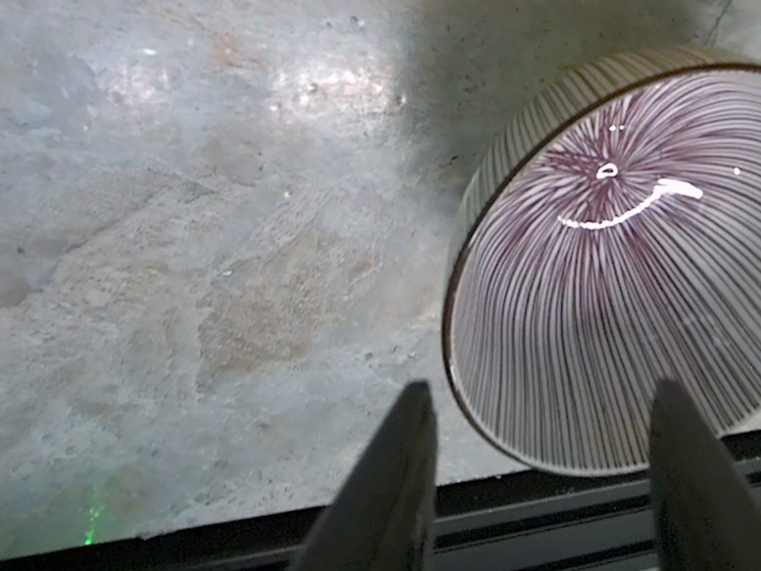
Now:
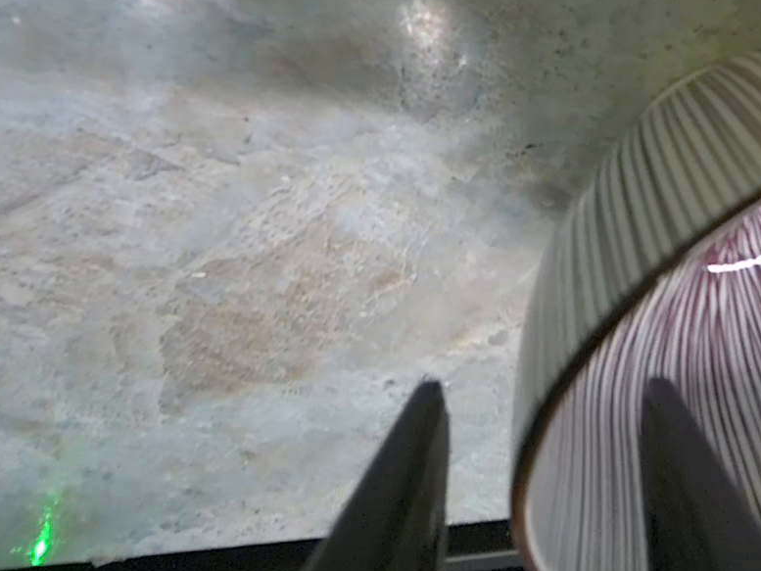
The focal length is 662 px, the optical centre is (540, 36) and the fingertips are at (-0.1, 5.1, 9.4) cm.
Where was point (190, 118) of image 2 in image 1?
[222, 155]
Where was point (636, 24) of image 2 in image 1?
[516, 66]
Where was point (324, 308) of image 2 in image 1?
[317, 294]
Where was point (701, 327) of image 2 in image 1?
[589, 277]
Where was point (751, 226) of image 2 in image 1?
[607, 195]
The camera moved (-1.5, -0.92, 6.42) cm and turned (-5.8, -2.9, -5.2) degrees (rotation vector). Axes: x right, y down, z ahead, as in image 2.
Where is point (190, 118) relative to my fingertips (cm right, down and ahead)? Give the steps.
Same point in image 1: (222, 155)
Lens distortion: small
With the camera's turn undone = (222, 155) rotated by (5.8, 2.9, 5.2) degrees = (259, 58)
Shift in x = 259 - 190 = 69 px
Pixels from centre = 259 - 540 = -281 px
Depth = (focal length * move right - pixels from centre * move ahead) / shift = (662 * (-1.5) - (-281) * 6.42) / 69 = (-993 - (-1804.02)) / 69 = 811.02 / 69 = 11.8 cm
Right of the camera = (x - centre x) * depth / focal length = (190 - 540) * 11.8 / 662 = -6.2 cm
Down from the camera = (y - centre y) * depth / focal length = (118 - 36) * 11.8 / 662 = 1.5 cm
Offset = (right, down, depth) - fingertips = (-6.2, 1.5, 11.8) - (-0.1, 5.1, 9.4) = (-6.1, -3.6, 2.4) cm
If I closed now, would that point be between the fingertips? no
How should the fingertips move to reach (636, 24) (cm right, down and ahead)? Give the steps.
Same point in image 1: (516, 66)
Lens distortion: small
With the camera's turn undone = (516, 66) rotated by (5.8, 2.9, 5.2) degrees = (550, -2)
Shift in x = 550 - 636 = -86 px
Pixels from centre = 550 - 540 = 10 px
Depth = (focal length * move right - pixels from centre * move ahead) / shift = (662 * (-1.5) - 10 * 6.42) / (-86) = (-993 - 64.2) / (-86) = -1057.2 / (-86) = 12.3 cm
Right of the camera = (x - centre x) * depth / focal length = (636 - 540) * 12.3 / 662 = 1.8 cm
Down from the camera = (y - centre y) * depth / focal length = (24 - 36) * 12.3 / 662 = -0.2 cm
Offset = (right, down, depth) - fingertips = (1.8, -0.2, 12.3) - (-0.1, 5.1, 9.4) = (1.9, -5.3, 2.9) cm
If I closed now, would that point be between the fingertips? no
